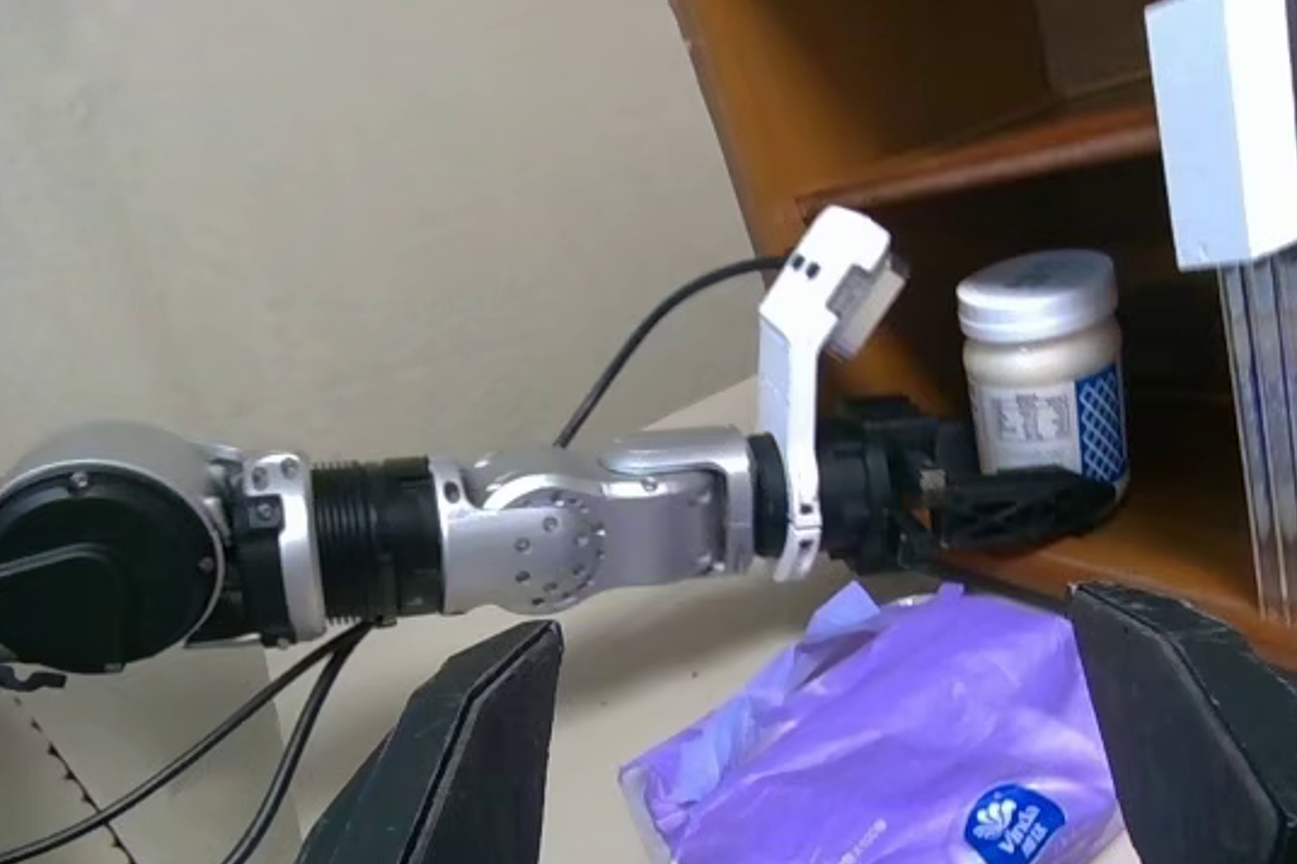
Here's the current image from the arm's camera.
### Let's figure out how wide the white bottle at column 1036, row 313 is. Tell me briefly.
Best guess: 0.053m.

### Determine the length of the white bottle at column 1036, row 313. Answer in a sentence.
That's around 0.079m.

